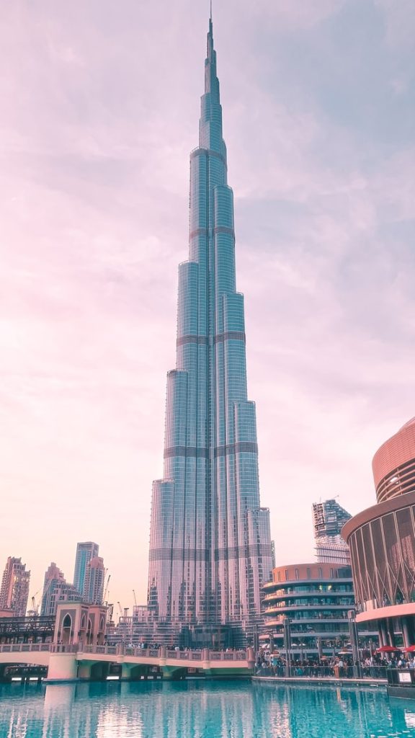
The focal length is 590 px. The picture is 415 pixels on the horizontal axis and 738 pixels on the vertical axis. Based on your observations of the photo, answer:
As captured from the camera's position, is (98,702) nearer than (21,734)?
No

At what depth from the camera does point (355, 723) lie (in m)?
39.7

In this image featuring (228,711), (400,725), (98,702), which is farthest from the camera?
(98,702)

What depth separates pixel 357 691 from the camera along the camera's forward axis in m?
61.5

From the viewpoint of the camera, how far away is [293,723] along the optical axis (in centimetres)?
4181

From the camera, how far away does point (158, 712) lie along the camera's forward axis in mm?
53688

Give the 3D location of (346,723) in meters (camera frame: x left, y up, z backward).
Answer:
(-9.53, -24.21, -40.34)

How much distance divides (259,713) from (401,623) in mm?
33967

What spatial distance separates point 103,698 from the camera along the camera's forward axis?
227ft

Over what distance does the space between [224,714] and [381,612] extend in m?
34.1

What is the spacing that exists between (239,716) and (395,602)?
3396 cm

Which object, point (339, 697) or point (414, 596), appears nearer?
point (339, 697)

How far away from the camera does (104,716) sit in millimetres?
50250

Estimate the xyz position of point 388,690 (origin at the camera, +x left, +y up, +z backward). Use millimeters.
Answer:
(-15815, -28078, -51500)

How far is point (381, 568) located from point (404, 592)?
651cm

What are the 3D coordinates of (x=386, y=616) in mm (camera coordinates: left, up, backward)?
(-23099, -31929, -76125)

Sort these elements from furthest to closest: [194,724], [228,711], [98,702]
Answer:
[98,702]
[228,711]
[194,724]

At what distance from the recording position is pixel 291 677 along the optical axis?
7950cm

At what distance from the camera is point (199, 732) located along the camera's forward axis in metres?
40.1

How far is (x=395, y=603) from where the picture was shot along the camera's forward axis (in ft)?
247

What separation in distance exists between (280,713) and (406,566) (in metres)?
31.8

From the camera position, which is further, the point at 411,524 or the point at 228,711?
the point at 411,524

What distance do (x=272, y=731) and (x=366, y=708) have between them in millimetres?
11648
